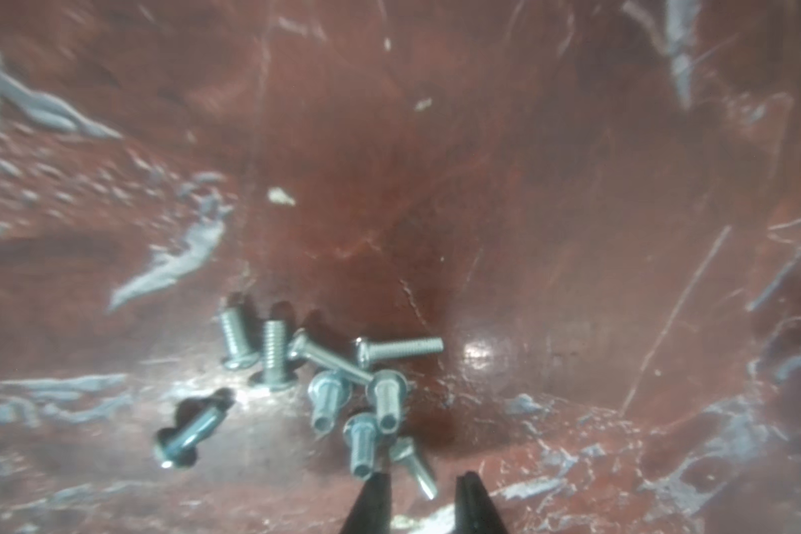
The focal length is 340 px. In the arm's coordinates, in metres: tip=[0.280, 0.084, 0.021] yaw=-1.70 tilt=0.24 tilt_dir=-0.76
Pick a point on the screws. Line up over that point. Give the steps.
Screws: pixel (400, 350)
Going straight down, the gripper lands at: (419, 461)
Gap right in the picture ≈ -0.006 m
Gap up in the picture ≈ 0.038 m
Picture right, in the arm's axes = (cos(yaw), sin(yaw)) = (cos(-1.70), sin(-1.70)) = (-0.129, -0.992)
Picture up, in the arm's axes = (-sin(yaw), cos(yaw)) = (0.992, -0.129)
Move = gap right × picture right + gap up × picture up = -0.006 × (-0.129, -0.992) + 0.038 × (0.992, -0.129) = (0.038, 0.001) m
New position = tip + move = (0.280, 0.084) + (0.038, 0.001) = (0.318, 0.085) m
Distance to move = √(0.038² + 0.001²) = 0.038 m
Lined up to begin with (within 0.02 m)? 0.038 ≥ 0.02, so no
